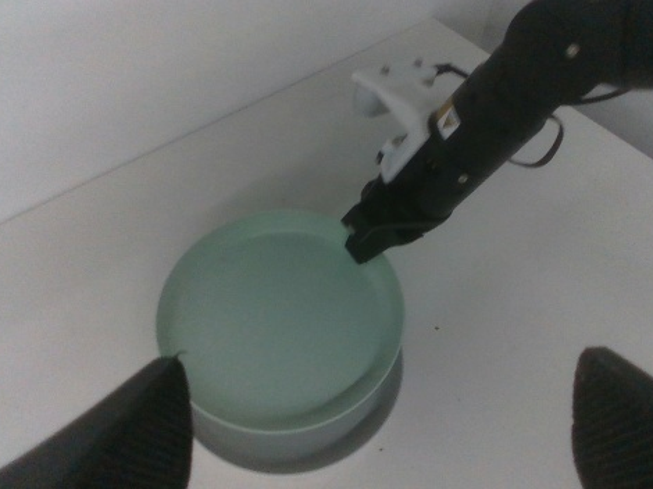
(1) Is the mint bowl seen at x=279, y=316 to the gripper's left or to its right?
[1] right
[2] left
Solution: 2
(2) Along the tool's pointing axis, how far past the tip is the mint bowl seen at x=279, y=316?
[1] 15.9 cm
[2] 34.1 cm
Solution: 2
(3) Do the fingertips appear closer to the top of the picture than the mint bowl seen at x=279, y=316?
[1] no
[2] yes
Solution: 1
